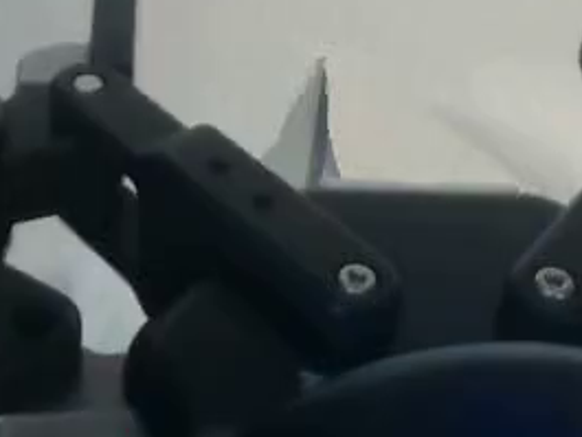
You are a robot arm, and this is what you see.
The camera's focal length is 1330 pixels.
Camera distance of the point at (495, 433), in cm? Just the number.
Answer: 11.3
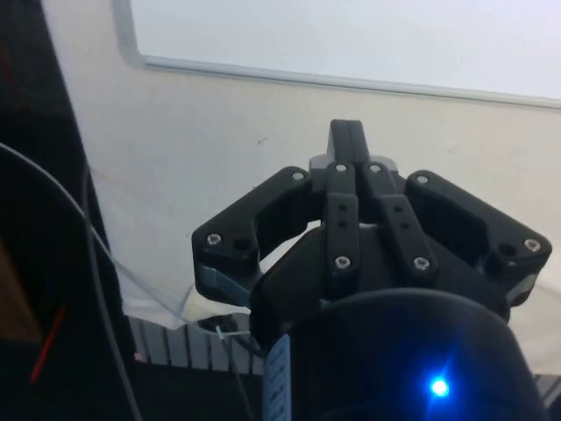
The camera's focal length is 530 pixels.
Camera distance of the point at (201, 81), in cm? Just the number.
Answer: 60.4
